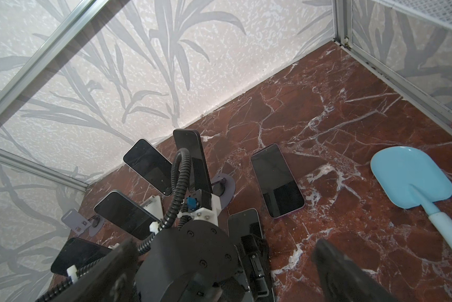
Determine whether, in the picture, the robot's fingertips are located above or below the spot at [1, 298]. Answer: The robot's fingertips appear above the spot at [1, 298] in the picture.
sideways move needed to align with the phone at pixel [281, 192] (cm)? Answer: Best guess: 11.1cm right.
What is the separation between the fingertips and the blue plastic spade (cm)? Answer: Around 31.6cm to the blue plastic spade.
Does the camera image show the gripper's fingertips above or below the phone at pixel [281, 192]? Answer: The gripper's fingertips appear below the phone at pixel [281, 192] in the camera image.
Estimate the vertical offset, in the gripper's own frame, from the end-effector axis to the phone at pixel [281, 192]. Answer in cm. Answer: Move the gripper 14.7cm down.
